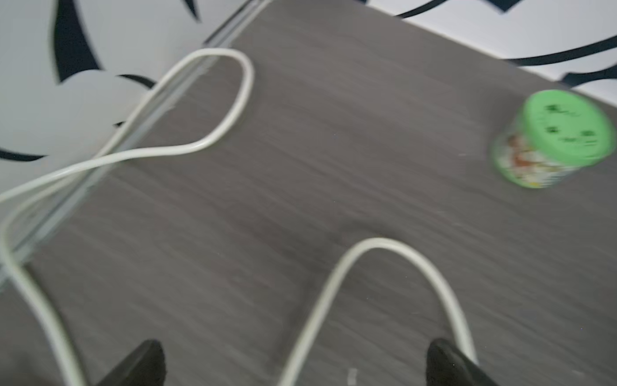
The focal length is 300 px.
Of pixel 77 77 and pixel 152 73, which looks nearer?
pixel 77 77

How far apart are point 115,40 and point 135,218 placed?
0.179 m

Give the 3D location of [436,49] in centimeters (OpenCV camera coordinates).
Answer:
(15.5, -16.5, 37.3)

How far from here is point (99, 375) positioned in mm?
180

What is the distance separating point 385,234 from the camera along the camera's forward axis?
0.817ft

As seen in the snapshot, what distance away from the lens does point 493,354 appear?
21.9cm

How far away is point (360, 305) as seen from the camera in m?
0.221

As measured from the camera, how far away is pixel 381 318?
219 mm

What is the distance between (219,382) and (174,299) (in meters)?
0.060

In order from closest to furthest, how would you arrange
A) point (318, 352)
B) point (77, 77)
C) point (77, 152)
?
point (318, 352), point (77, 77), point (77, 152)

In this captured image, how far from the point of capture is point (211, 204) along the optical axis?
0.241 m

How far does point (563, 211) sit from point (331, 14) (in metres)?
0.321

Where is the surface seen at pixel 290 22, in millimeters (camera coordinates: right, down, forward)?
(-23, -198, 365)

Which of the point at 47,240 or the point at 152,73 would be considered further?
the point at 152,73

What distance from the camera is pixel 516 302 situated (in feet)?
0.783

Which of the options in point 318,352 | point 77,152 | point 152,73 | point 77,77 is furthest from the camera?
point 152,73

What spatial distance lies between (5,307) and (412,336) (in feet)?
0.923

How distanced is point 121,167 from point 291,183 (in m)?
0.149

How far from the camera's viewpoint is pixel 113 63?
28.9cm

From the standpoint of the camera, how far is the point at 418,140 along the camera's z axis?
301 mm

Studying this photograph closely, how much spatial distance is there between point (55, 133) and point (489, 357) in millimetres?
402

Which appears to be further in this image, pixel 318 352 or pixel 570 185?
pixel 570 185

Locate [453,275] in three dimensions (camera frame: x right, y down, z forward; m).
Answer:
(0.112, 0.060, 0.242)
